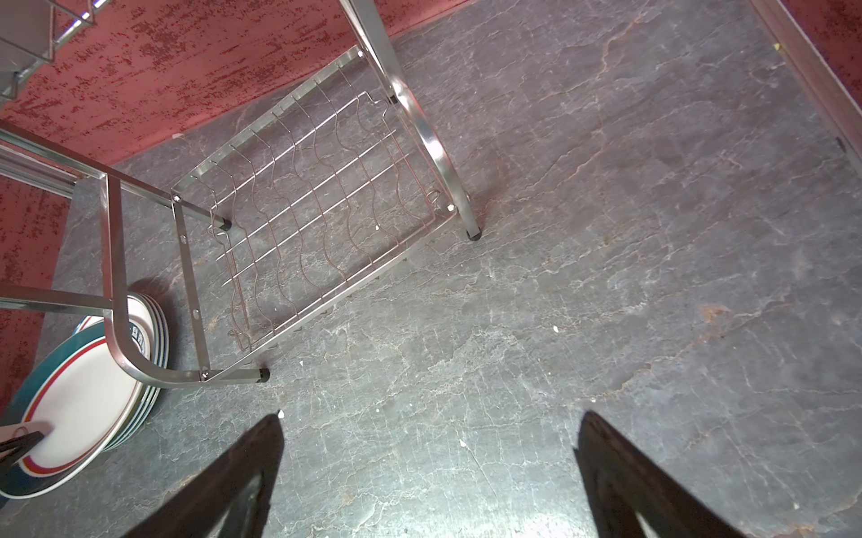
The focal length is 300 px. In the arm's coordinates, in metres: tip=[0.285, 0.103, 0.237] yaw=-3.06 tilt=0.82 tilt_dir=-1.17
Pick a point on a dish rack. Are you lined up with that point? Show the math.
Dish rack: pixel (345, 148)
Spot straight below the gripper: (499, 389)
Gap right in the picture ≈ -0.196 m
Gap up in the picture ≈ 0.297 m
Picture right, in the arm's axes = (cos(yaw), sin(yaw)) = (cos(-3.06), sin(-3.06)) = (-0.997, -0.082)
Picture up, in the arm's axes = (-sin(yaw), cos(yaw)) = (0.082, -0.997)
Move = gap right × picture right + gap up × picture up = -0.196 × (-0.997, -0.082) + 0.297 × (0.082, -0.997) = (0.220, -0.280) m
Goal = tip + move = (0.285, 0.103) + (0.220, -0.280) = (0.505, -0.177) m
Distance to move = √(0.220² + (-0.280)²) = 0.356 m
Lined up (within 0.02 m)? 0.356 ≥ 0.02, so no
